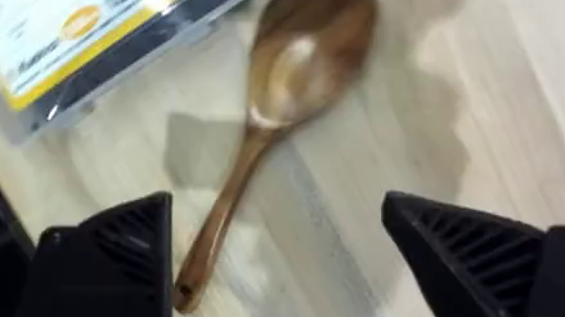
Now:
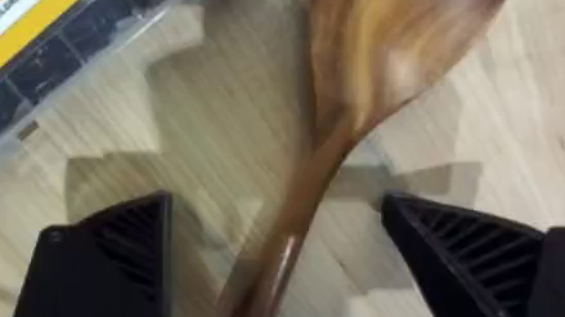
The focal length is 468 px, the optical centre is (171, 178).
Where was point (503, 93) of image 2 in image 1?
[376, 125]
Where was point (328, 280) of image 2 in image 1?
[259, 236]
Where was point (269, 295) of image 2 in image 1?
[213, 233]
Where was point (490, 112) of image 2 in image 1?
[368, 136]
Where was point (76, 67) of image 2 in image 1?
[114, 73]
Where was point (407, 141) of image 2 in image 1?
[313, 148]
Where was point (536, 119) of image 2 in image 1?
[398, 145]
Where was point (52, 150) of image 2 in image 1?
[101, 124]
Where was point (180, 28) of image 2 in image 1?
[181, 63]
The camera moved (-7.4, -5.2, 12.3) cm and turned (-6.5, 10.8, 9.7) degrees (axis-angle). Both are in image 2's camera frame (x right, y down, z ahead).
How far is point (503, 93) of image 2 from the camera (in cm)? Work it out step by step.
In image 1: (376, 125)
Lens distortion: small
With the camera's turn undone = (376, 125) rotated by (6.5, -10.8, -9.7) degrees = (266, 50)
Shift in x = 266 - 503 = -237 px
Pixels from centre = 266 - 171 = 95 px
Depth = (focal length · move right - pixels from centre · move ahead) / shift = (468 · (-7.4) - 95 · 12.3) / (-237) = (-3463.2 - 1168.5) / (-237) = -4631.7 / (-237) = 19.5 cm
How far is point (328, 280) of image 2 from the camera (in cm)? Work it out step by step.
In image 1: (259, 236)
Lens distortion: small
With the camera's turn undone = (259, 236) rotated by (6.5, -10.8, -9.7) degrees = (174, 174)
Shift in x = 174 - 328 = -154 px
Pixels from centre = 174 - 171 = 3 px
Depth = (focal length · move right - pixels from centre · move ahead) / shift = (468 · (-7.4) - 3 · 12.3) / (-154) = (-3463.2 - 36.9) / (-154) = -3500.1 / (-154) = 22.7 cm
